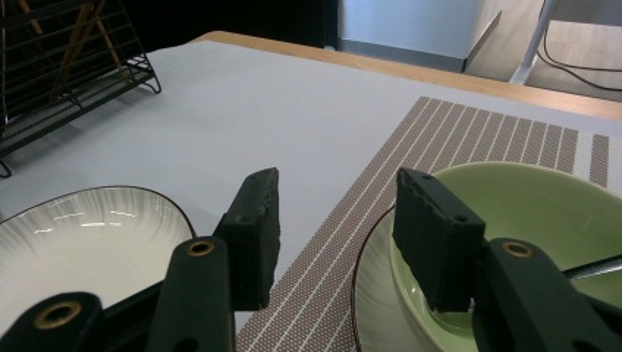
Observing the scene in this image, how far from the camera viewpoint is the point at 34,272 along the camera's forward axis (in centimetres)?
22.3

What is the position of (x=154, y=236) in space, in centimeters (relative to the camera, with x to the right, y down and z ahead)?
(-11.2, 4.5, 23.0)

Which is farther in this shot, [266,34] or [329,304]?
[266,34]

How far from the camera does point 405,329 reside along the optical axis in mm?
170

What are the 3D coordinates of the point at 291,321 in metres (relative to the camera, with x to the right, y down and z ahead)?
(-0.011, 0.090, 0.195)

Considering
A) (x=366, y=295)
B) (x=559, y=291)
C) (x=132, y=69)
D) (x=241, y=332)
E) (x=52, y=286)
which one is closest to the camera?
(x=559, y=291)

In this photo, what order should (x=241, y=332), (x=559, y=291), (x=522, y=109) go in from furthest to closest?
(x=522, y=109) > (x=241, y=332) > (x=559, y=291)

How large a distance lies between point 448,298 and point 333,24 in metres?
2.08

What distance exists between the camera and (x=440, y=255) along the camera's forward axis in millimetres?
73

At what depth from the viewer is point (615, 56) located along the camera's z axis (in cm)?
165.8

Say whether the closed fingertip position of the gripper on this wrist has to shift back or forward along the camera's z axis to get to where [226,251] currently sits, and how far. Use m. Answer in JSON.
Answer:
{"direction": "back", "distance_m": 0.044}

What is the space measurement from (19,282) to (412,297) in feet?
0.85

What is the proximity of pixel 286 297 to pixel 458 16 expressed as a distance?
1725mm

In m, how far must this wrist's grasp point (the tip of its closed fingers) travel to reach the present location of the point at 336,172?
0.18

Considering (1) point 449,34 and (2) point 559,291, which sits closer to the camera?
(2) point 559,291

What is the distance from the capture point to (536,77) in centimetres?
159.0

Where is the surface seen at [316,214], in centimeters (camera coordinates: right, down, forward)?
(0.5, 3.2, 25.5)

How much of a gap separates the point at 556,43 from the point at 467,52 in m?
0.69

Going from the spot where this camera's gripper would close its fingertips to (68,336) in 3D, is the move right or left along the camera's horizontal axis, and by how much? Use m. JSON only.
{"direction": "left", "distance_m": 0.046}

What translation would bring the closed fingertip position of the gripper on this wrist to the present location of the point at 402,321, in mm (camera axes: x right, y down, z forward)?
(42, 73, 60)

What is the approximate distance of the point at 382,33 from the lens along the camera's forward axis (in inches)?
70.80

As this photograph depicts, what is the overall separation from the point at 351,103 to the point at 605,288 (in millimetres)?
275

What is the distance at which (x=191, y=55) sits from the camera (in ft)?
1.72

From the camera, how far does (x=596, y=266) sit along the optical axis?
144mm

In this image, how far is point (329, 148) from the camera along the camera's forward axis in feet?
1.03

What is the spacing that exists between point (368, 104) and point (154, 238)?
25.9 centimetres

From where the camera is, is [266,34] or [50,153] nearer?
[50,153]
